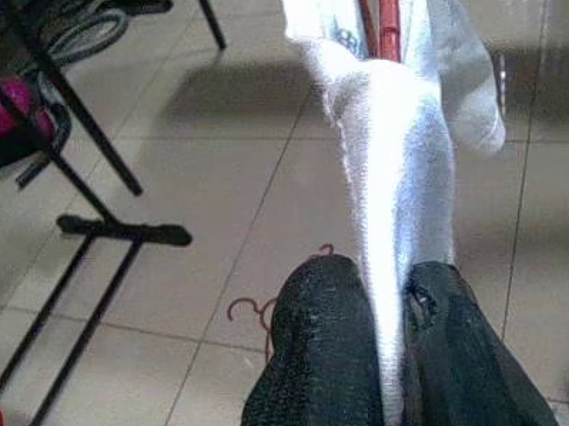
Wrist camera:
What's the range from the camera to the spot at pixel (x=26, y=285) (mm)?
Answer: 1313 millimetres
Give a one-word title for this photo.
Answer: Laundry
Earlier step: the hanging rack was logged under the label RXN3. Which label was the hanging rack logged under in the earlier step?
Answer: It was logged under RXN3.
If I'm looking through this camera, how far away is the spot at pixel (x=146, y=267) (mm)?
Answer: 1243 millimetres
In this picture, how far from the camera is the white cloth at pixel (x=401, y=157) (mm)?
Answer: 85 millimetres
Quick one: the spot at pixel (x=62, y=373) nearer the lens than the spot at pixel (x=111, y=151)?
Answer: yes
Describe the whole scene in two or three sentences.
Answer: A dark two-fingered gripper holds a piece of white fabric above a pale tiled floor. More white fabric and a red rod are at the top of the view, and a red hanger is on the floor below. Black metal legs and some cables can be seen on the left.
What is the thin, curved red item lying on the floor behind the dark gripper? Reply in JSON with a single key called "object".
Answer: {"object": "clothes hanger"}
